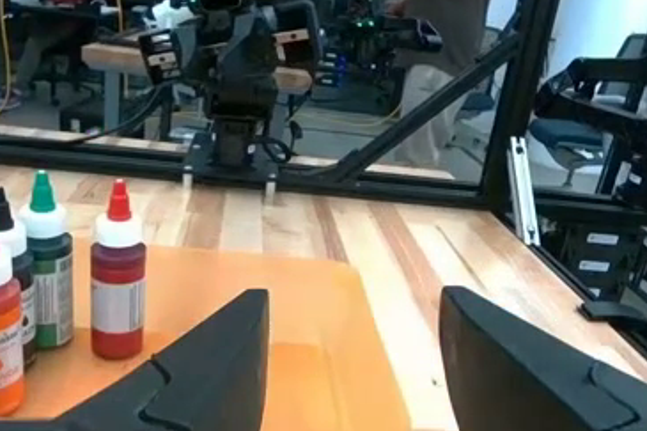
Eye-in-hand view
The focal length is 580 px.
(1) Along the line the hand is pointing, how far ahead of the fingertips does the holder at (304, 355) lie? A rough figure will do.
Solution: 27 centimeters
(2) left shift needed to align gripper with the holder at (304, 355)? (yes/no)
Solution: yes
